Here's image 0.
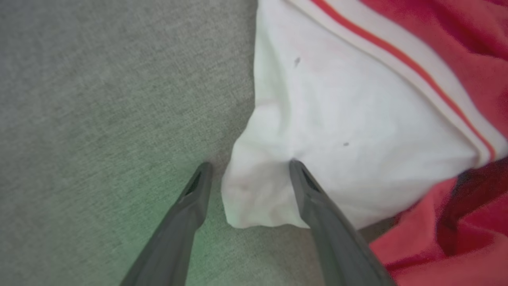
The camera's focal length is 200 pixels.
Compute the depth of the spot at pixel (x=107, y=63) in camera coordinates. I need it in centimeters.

11.0cm

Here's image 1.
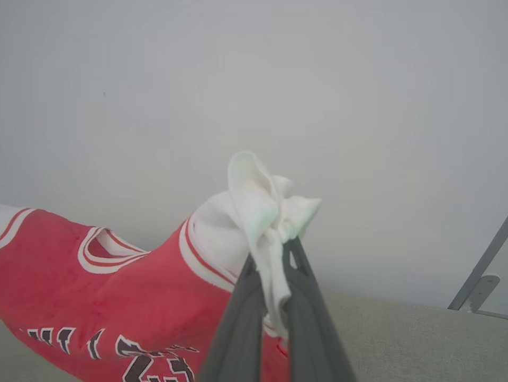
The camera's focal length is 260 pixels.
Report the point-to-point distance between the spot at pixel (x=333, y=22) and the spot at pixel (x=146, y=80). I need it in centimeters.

32.9cm

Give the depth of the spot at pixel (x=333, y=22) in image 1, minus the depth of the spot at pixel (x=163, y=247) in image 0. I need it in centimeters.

29.1cm

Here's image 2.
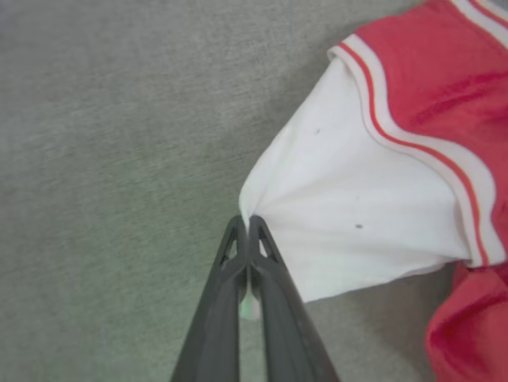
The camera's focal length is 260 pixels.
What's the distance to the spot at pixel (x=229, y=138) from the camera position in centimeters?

13.1cm

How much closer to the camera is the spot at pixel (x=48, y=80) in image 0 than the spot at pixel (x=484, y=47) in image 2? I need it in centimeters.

3.4cm

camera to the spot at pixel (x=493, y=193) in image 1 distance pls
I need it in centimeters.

41.3cm

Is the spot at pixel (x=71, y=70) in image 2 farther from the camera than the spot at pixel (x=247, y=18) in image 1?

no

